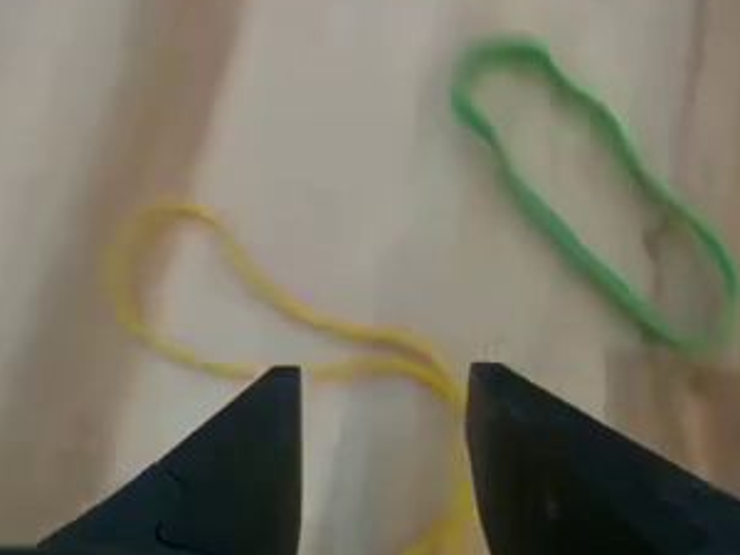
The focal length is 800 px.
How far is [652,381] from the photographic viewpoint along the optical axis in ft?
0.52

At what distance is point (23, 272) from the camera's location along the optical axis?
0.17 m

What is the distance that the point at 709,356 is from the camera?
0.16m

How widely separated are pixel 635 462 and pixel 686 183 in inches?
4.09

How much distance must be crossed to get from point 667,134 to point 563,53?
2.8cm

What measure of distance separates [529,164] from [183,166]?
74mm

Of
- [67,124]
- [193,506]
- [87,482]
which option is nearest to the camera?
[193,506]

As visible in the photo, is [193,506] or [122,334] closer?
[193,506]

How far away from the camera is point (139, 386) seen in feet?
0.53

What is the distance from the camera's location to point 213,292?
167 millimetres

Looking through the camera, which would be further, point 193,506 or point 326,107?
point 326,107

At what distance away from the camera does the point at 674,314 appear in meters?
0.16

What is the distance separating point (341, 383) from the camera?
0.526 ft

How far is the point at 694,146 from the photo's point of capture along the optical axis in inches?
6.63

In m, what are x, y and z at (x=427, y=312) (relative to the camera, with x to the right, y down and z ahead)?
(0.011, 0.007, 0.163)

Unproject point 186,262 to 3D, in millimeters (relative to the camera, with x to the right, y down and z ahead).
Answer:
(-39, -3, 168)

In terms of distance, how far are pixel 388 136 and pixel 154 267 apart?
0.06 meters

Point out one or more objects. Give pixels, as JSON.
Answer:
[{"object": "yellow rubber band", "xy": [262, 314]}]
